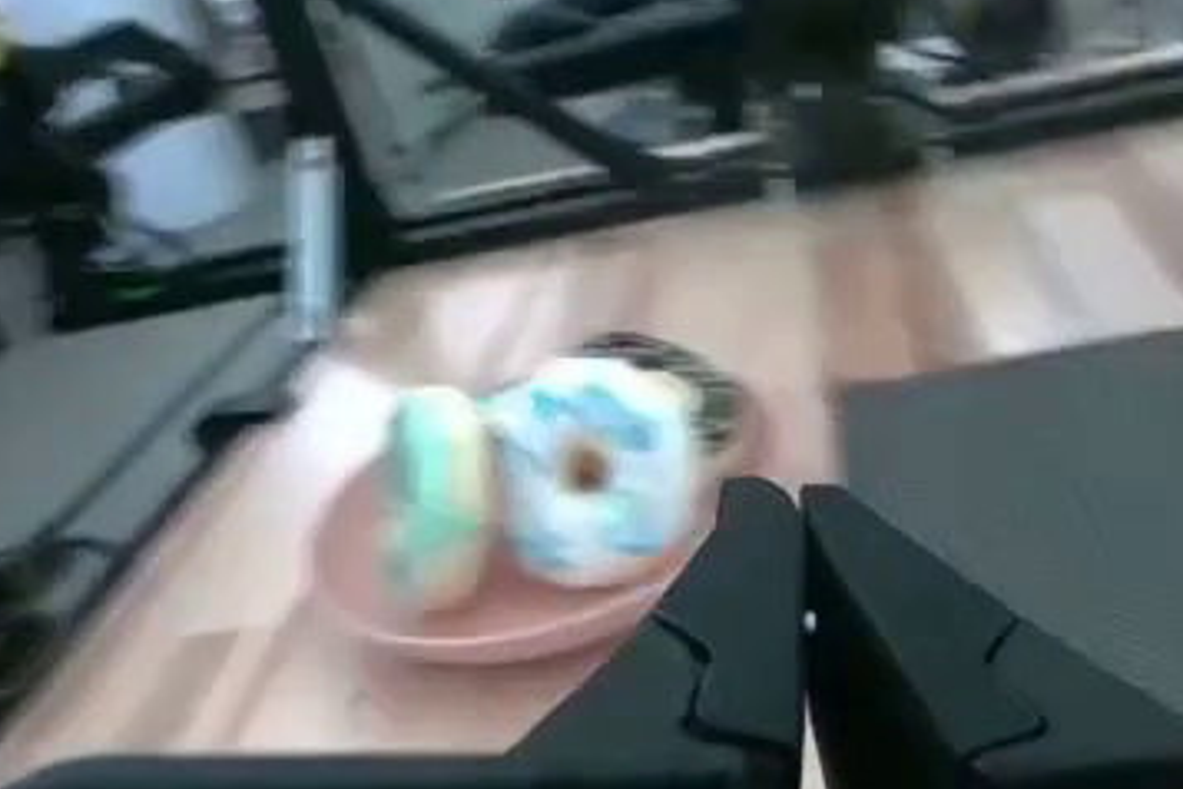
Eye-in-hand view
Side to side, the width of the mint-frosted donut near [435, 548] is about 3.5 cm.
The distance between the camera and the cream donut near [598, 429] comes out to 37.8 cm.
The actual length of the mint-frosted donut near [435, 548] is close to 7.9 cm.
